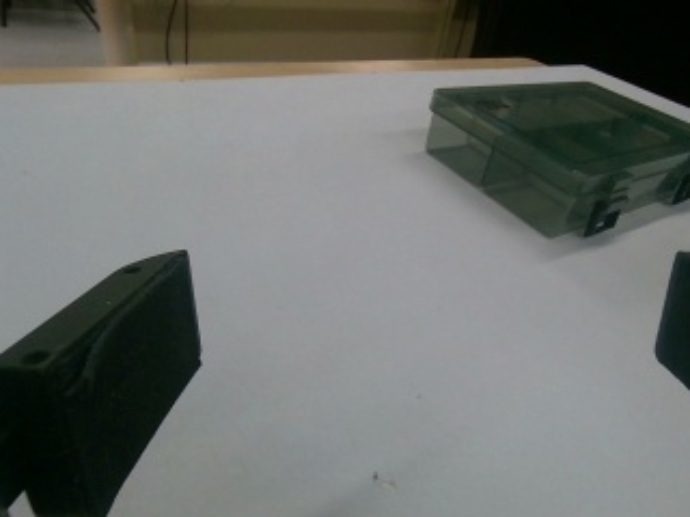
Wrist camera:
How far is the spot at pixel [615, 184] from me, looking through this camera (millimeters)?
Around 265 mm.
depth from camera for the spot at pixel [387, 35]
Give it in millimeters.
It's about 1775 mm away.
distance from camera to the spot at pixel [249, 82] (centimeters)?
The camera is 42.1 cm from the spot at pixel [249, 82].
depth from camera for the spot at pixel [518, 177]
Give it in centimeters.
28.4 cm.
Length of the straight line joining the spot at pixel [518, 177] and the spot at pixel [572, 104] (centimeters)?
I'd say 14.7 cm.
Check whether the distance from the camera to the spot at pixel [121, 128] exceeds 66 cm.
Nope.
